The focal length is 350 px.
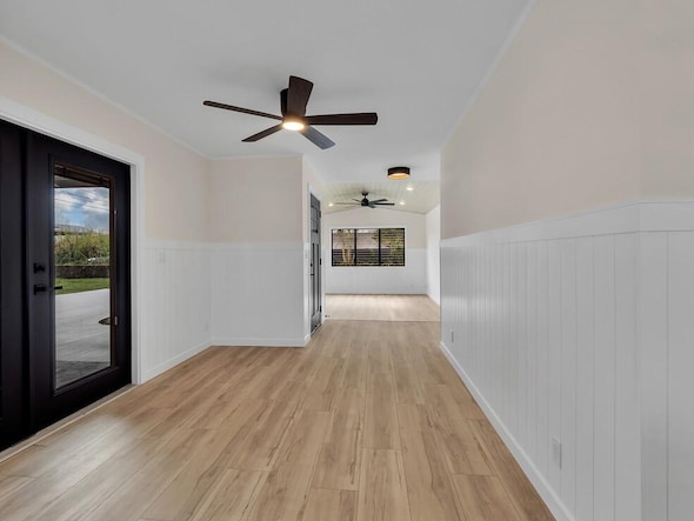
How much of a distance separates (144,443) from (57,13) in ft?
7.96

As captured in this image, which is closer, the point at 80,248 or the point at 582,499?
the point at 582,499

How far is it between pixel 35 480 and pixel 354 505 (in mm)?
1622

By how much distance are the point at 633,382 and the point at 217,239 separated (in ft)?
14.2

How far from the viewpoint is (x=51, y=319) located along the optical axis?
2.36m

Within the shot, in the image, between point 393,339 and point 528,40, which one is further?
point 393,339

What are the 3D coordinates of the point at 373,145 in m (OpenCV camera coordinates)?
(0.30, -1.30, 3.98)

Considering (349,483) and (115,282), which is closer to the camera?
(349,483)

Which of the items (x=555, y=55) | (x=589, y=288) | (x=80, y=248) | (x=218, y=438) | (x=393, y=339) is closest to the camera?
(x=589, y=288)

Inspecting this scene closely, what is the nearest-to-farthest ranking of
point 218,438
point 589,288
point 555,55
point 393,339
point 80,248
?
1. point 589,288
2. point 555,55
3. point 218,438
4. point 80,248
5. point 393,339

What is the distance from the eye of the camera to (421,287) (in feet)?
34.6

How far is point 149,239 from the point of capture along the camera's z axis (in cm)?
330

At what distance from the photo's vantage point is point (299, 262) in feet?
14.5

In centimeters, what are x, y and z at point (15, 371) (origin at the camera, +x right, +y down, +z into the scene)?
(-204, 68, 212)

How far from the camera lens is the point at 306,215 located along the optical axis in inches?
183

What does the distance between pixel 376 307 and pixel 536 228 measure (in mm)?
6377

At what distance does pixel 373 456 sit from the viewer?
1961mm

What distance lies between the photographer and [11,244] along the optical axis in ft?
6.87

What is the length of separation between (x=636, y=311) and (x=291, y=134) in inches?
129

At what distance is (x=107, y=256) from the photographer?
2.95 metres

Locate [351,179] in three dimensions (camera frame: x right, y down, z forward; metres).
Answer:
(0.06, -1.33, 5.79)

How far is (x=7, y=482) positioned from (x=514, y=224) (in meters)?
2.96

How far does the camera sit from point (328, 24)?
76.2 inches
